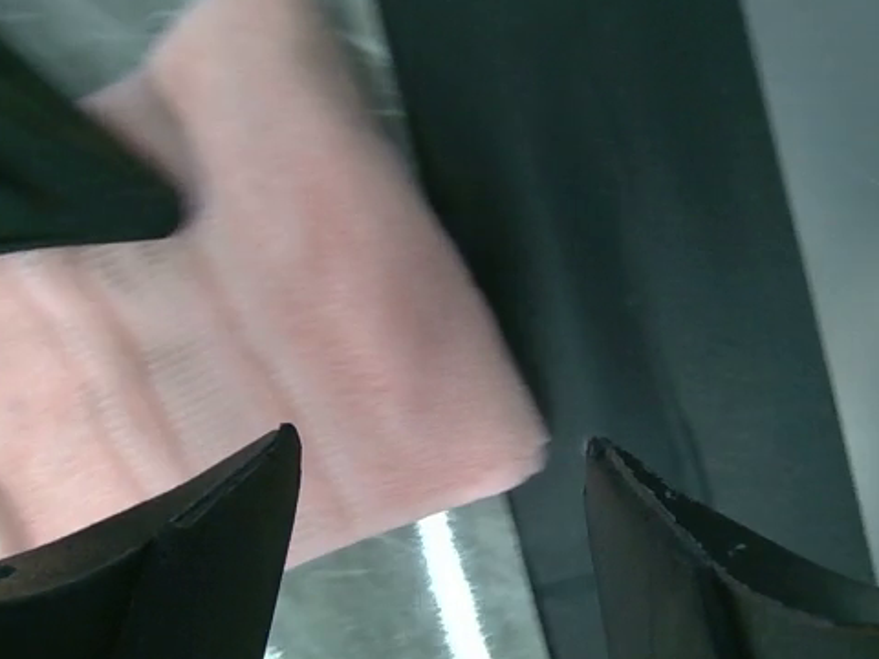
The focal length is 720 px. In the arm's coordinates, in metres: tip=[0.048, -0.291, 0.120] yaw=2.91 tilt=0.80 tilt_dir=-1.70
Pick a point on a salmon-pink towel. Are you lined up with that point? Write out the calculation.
Salmon-pink towel: at (70, 383)
Where the gripper would land, going straight down: (476, 399)
Gap right in the picture ≈ -0.143 m
Gap up in the picture ≈ 0.001 m
Picture right, in the arm's axes = (cos(yaw), sin(yaw)) = (cos(2.91), sin(2.91)) = (-0.973, 0.230)
Picture up, in the arm's axes = (-sin(yaw), cos(yaw)) = (-0.230, -0.973)
Move = gap right × picture right + gap up × picture up = -0.143 × (-0.973, 0.230) + 0.001 × (-0.230, -0.973) = (0.139, -0.034) m
New position = tip + move = (0.048, -0.291) + (0.139, -0.034) = (0.187, -0.325) m
Distance to move = √(0.139² + (-0.034)²) = 0.143 m
Lined up (within 0.02 m)? 0.143 ≥ 0.02, so no
